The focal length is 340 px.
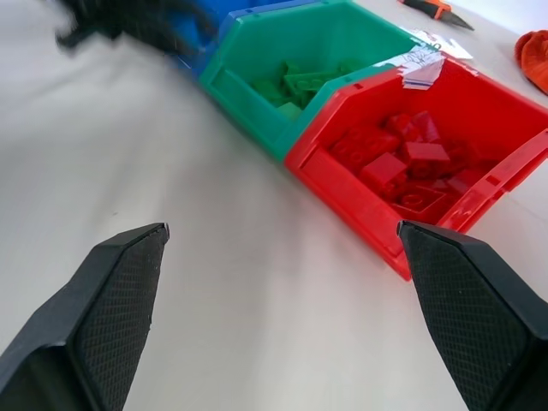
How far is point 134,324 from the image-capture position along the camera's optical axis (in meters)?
0.07

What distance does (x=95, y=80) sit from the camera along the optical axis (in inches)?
12.93

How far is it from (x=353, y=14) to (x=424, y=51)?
8.8 centimetres

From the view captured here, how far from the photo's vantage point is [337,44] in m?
0.37

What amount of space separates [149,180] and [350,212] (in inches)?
6.04

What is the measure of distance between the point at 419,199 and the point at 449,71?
148mm

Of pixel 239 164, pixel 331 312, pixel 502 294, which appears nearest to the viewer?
pixel 502 294

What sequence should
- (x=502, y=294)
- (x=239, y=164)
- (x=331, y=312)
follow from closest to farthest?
(x=502, y=294), (x=331, y=312), (x=239, y=164)

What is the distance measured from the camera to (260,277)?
229 mm

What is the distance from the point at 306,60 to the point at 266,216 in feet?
0.65

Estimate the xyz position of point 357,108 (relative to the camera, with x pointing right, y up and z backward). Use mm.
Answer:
(67, 72, -257)

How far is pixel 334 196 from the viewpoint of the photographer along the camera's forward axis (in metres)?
0.24

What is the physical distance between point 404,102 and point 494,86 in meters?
0.07

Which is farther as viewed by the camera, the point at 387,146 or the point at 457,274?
the point at 387,146

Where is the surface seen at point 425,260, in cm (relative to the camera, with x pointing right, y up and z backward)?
(4.1, -1.5, -8.8)

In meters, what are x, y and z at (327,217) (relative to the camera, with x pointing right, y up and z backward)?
(0.047, -0.011, -0.271)

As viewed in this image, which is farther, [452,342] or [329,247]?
[329,247]

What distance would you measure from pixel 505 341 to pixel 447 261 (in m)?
0.02

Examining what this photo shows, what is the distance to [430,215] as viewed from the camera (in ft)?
0.76

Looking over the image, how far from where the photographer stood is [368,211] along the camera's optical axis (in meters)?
0.23

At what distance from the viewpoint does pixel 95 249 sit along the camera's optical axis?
2.92 inches

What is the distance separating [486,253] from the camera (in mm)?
73
